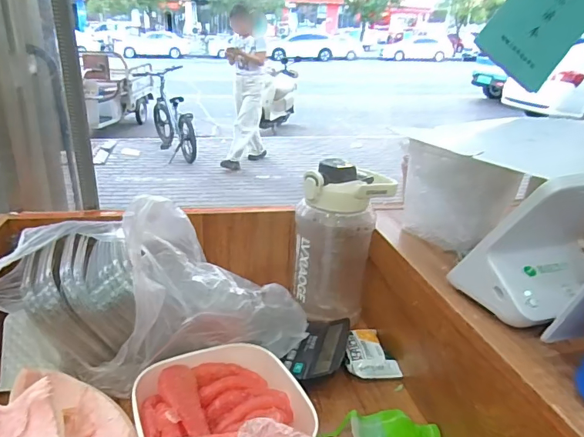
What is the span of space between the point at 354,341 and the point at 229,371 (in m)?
0.17

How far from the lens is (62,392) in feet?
1.45

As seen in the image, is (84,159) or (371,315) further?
(371,315)

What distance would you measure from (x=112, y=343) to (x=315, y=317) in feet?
0.97

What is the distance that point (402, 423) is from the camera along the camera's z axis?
1.570 ft

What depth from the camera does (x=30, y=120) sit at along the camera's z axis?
0.65 metres

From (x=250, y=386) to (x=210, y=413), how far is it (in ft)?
0.17

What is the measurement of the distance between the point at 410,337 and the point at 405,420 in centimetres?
9.9

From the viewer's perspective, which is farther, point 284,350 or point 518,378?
point 284,350

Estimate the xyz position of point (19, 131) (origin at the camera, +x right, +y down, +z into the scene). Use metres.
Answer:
(-0.395, -0.125, 0.602)

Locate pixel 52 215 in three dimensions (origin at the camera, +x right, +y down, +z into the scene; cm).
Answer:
(-35.0, -0.4, 60.8)

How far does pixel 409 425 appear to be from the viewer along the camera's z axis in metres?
0.48

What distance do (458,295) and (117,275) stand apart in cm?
36.1

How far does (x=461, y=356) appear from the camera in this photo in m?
0.45

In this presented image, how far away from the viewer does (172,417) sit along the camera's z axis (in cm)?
40.3

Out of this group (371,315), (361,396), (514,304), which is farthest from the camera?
(371,315)

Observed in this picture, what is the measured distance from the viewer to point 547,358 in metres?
0.39

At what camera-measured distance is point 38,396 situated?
378 mm

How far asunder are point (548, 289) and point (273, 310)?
271mm

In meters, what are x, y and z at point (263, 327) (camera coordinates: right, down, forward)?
(-0.034, 0.124, 0.496)

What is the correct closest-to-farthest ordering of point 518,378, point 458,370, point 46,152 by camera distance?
point 518,378 < point 458,370 < point 46,152

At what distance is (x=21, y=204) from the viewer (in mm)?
613

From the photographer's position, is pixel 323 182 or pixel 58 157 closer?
pixel 323 182
